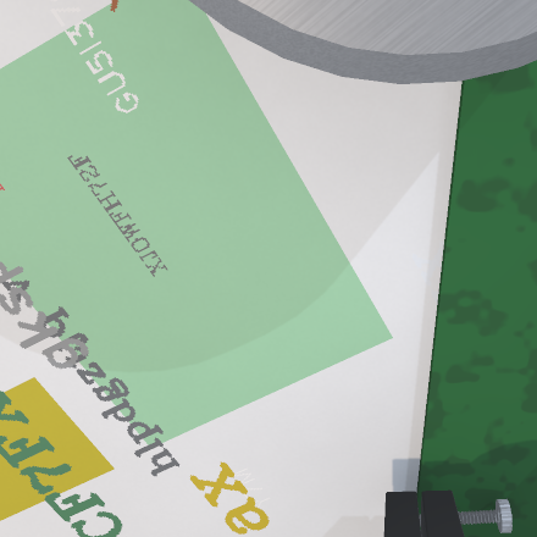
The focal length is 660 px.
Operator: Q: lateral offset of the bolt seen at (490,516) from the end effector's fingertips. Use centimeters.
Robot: right 1.6 cm
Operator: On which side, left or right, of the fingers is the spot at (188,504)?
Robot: left
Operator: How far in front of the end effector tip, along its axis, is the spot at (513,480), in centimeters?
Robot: 0.6 cm
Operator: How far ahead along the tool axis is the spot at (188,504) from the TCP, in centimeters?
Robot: 0.7 cm
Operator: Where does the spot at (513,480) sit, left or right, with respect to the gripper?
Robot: right
